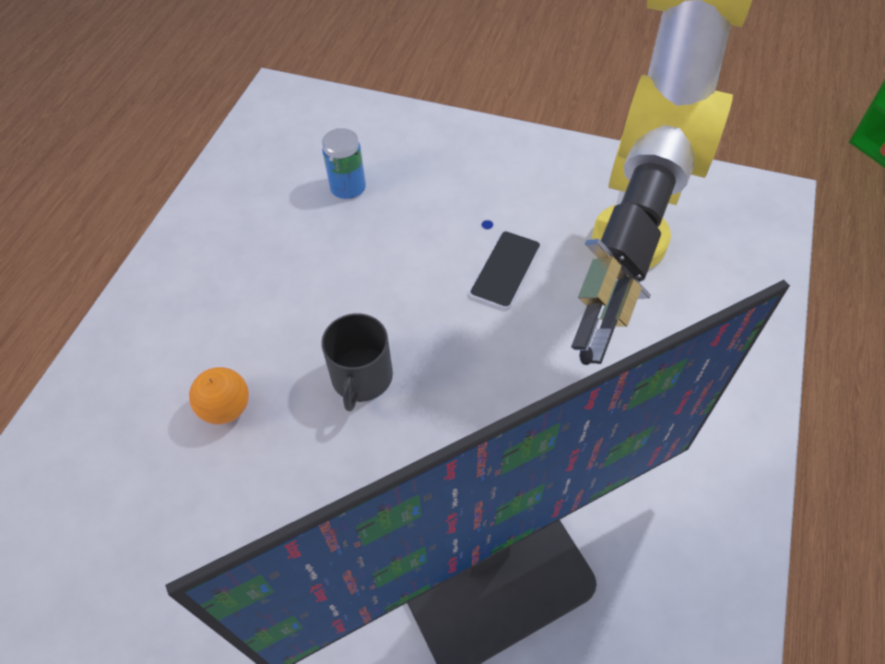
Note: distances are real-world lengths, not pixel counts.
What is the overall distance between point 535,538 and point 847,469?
1.225 metres

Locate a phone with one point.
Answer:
(505, 270)

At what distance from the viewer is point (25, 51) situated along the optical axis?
9.074ft

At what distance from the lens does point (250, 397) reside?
3.519 ft

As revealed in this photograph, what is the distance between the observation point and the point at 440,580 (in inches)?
32.18

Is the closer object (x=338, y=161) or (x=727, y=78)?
(x=338, y=161)

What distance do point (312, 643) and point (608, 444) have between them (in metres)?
0.364

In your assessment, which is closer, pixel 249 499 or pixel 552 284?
pixel 249 499

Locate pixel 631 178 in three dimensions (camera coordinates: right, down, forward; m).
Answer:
(0.207, -0.168, 0.816)

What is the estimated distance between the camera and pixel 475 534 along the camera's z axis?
0.747m

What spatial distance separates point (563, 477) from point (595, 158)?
756mm

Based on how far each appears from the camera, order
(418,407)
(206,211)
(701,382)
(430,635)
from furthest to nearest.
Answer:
(206,211) > (418,407) > (430,635) > (701,382)

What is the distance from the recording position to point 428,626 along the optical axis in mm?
887

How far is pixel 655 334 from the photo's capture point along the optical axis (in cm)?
112.0

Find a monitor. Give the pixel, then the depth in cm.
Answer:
[477, 514], 69.8 cm

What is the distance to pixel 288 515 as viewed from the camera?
3.201ft

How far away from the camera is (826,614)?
1623mm

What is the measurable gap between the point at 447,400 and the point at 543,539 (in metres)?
0.238

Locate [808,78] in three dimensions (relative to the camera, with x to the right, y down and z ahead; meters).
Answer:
(1.283, -0.886, 2.602)
